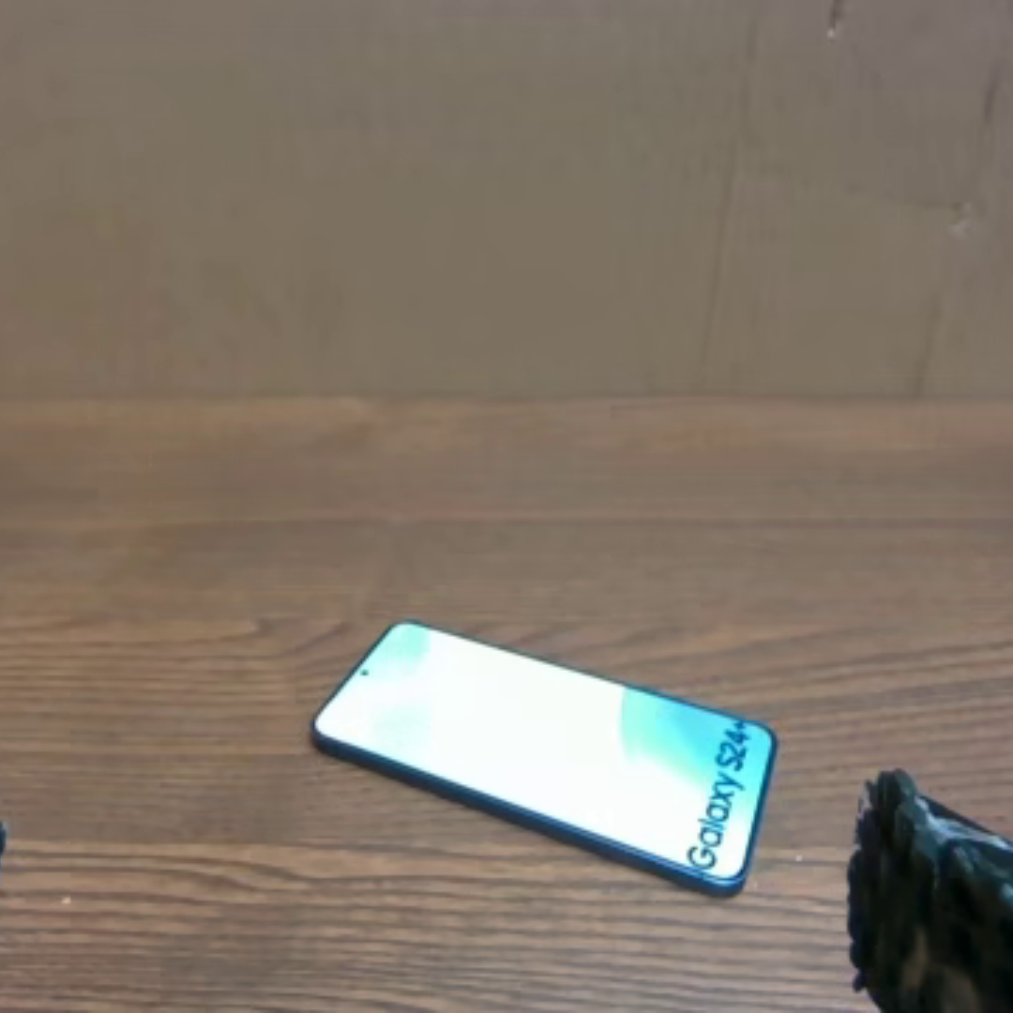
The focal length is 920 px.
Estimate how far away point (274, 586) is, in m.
0.430
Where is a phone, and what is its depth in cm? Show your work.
Position in the image: (589, 758)
Edge pixels: (345, 678), (759, 816)
Span in the image = √((759 − 345)² + (816 − 678)²) = 436 px
Actual span ≈ 15.5 cm
Distance = focal length × actual span / span in the image = 920 × 15.5 / 436 = 32.7 cm
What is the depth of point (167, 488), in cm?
51.9
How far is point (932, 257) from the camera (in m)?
0.571
